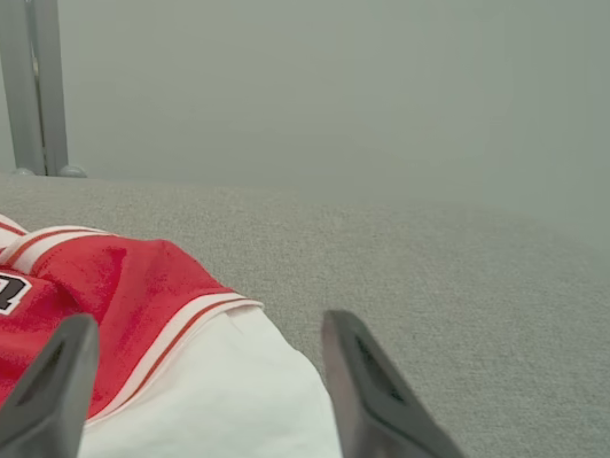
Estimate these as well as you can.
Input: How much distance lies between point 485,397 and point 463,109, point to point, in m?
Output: 0.578
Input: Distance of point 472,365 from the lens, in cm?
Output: 29.9
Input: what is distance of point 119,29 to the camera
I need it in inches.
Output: 26.9
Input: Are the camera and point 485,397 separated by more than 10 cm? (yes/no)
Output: Yes.
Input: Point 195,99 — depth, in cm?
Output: 73.6
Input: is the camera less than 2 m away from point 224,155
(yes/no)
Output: Yes.
